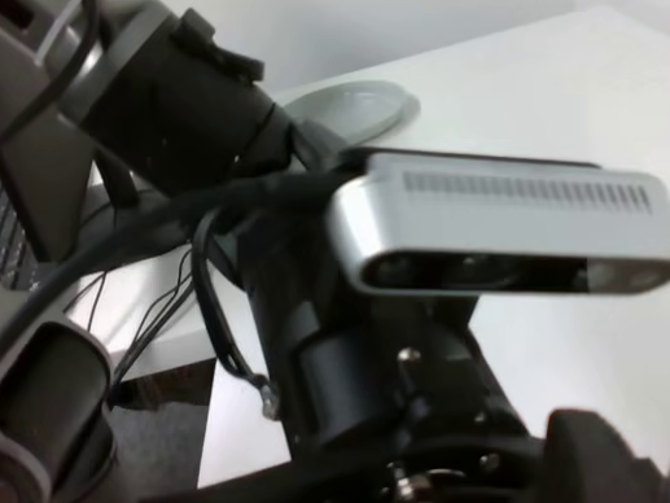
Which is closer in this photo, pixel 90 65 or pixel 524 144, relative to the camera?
pixel 90 65

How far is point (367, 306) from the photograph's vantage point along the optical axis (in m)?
0.226

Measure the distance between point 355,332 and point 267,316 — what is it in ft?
0.150

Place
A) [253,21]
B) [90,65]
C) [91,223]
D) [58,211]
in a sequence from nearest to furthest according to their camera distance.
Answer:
[90,65]
[58,211]
[91,223]
[253,21]

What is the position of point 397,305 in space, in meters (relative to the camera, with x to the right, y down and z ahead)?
(0.018, 0.016, 0.228)

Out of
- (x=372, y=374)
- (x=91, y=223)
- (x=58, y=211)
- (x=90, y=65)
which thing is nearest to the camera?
(x=372, y=374)

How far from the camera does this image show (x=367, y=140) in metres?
1.011

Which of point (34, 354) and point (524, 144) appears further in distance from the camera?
point (524, 144)

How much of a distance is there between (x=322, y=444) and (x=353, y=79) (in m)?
1.076

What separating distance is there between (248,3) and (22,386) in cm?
113.9

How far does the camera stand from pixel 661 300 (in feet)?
1.937

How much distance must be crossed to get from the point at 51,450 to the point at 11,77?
416 millimetres

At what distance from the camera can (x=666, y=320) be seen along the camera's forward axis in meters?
0.571

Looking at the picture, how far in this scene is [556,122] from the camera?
91.3cm

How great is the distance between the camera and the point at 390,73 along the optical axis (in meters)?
1.203

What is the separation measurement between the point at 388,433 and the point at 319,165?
0.124 m

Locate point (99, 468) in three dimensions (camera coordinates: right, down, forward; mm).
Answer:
(-125, 115, 417)

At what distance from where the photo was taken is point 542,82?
40.25 inches

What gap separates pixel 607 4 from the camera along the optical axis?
127.2cm

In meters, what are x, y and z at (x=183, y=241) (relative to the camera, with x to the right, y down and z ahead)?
(-0.162, -0.010, 0.841)

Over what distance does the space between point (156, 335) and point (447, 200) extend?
1.870 feet

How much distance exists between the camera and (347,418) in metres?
0.203

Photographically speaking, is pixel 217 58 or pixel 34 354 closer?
pixel 217 58
